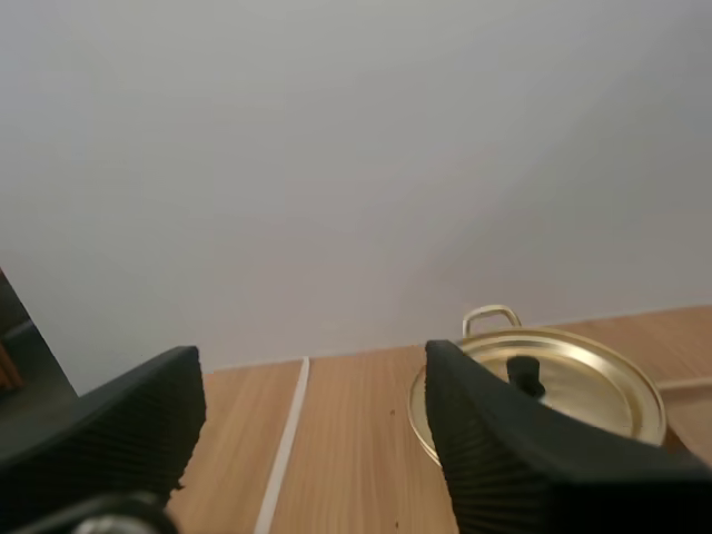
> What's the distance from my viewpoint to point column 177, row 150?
44.9 cm
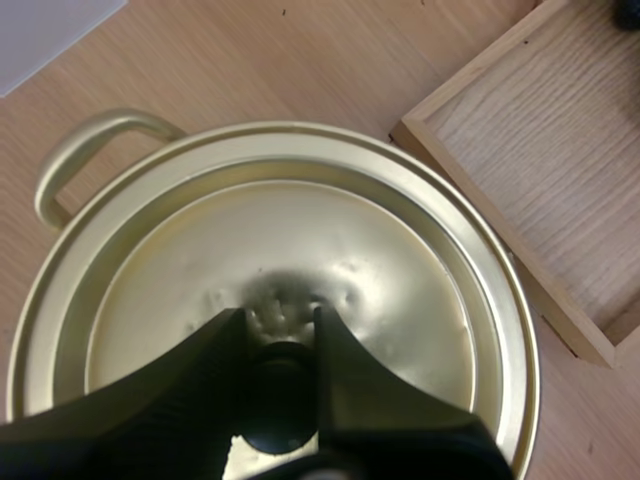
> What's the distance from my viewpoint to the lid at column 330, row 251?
14.1 cm
